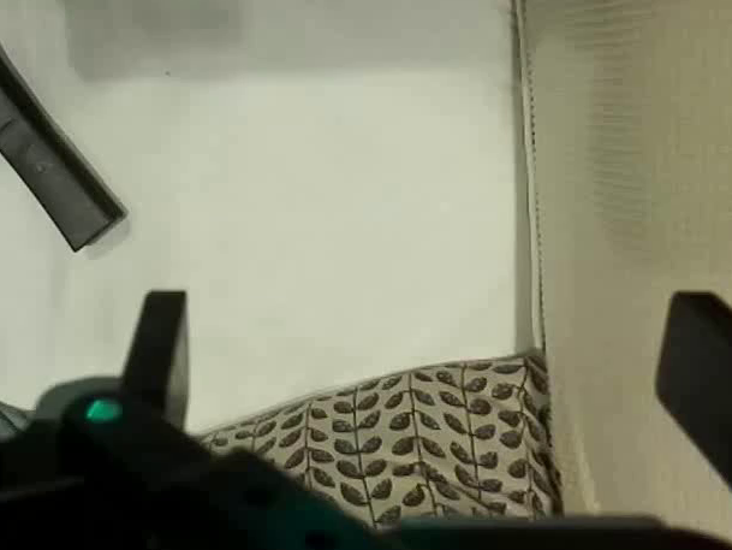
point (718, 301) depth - 158 millimeters.
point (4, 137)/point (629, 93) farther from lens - Point (4, 137).
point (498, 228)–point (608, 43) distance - 178 millimeters.
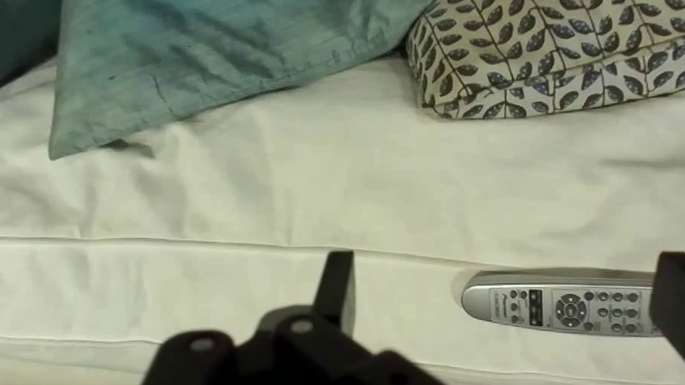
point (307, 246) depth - 520 millimeters.
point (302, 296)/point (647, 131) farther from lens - Point (302, 296).
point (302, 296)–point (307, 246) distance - 47 millimeters.
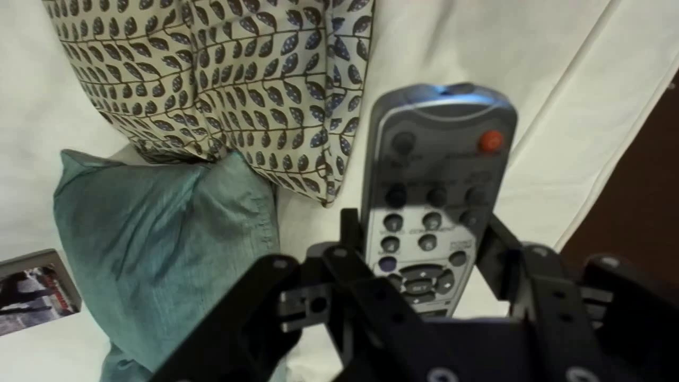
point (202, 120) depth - 448 millimeters.
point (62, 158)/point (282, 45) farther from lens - Point (62, 158).
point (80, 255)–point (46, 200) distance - 104 millimeters.
